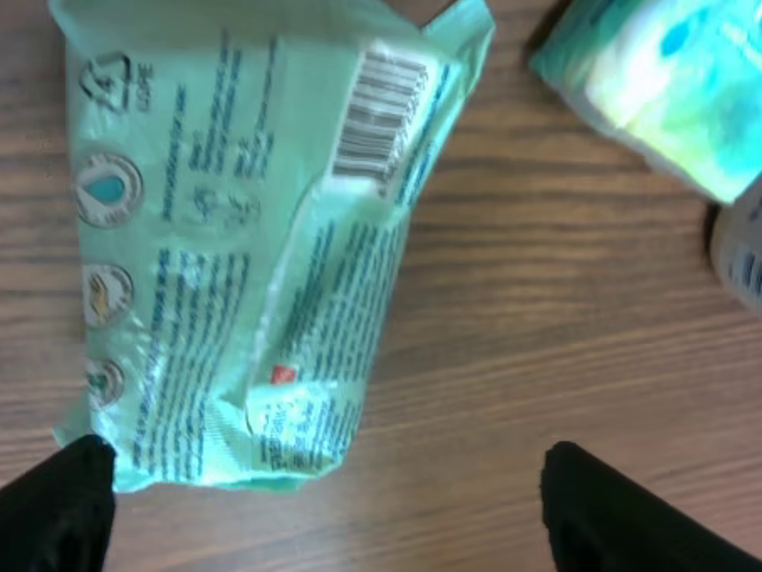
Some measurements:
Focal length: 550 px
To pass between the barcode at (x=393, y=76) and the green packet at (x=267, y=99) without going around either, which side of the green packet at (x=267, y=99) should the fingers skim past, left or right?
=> right
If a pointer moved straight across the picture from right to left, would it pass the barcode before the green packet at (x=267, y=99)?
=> yes
